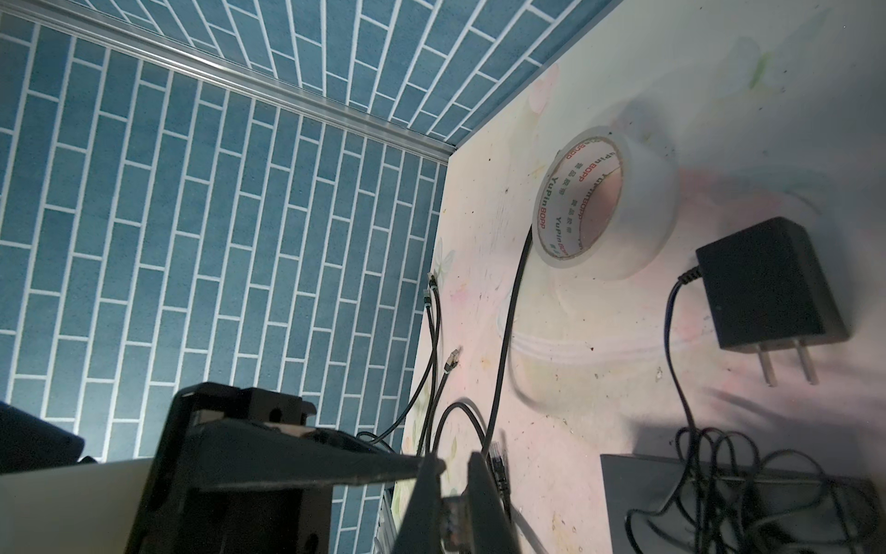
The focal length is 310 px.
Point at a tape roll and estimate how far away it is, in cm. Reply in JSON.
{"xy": [586, 202], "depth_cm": 26.9}
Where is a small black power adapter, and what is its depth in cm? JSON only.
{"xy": [773, 308], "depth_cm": 13.0}
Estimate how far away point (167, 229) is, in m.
0.534
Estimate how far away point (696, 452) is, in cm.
14.8
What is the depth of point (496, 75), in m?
0.449
